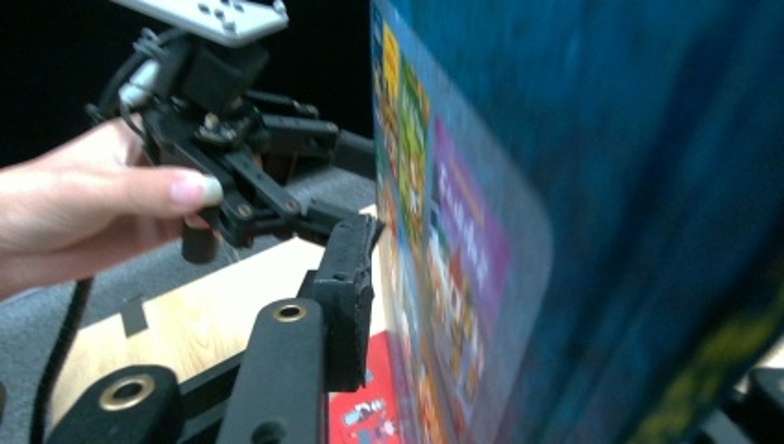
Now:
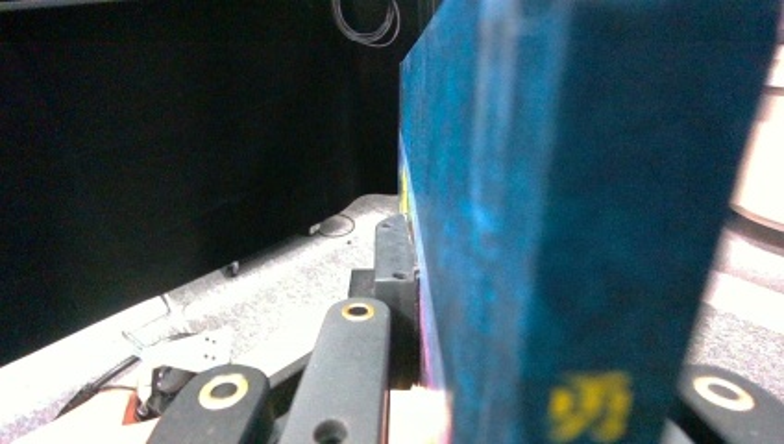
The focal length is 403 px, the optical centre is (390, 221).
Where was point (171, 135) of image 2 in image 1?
hidden
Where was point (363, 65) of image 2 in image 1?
out of view
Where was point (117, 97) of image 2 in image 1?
out of view
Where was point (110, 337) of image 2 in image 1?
hidden
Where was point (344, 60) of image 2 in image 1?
out of view
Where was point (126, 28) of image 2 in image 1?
out of view
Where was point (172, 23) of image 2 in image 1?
out of view
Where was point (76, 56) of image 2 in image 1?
out of view
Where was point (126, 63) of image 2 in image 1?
out of view
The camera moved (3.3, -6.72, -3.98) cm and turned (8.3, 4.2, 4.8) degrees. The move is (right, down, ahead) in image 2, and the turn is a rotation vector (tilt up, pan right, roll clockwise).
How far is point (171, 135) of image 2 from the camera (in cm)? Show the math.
Match in image 1: hidden, so can't triangulate
Depth by eye: about 118.9 cm
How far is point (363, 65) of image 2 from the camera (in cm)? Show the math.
Match in image 1: out of view, so can't triangulate
Depth by eye: about 148.0 cm
